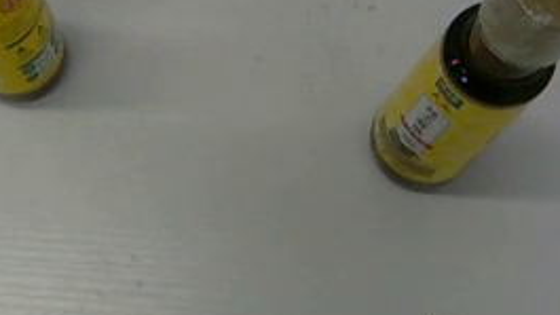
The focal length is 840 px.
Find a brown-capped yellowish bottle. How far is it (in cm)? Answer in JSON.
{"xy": [491, 64], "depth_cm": 25.2}
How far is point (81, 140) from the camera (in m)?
0.373
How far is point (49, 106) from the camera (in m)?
0.377
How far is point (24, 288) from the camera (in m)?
0.361
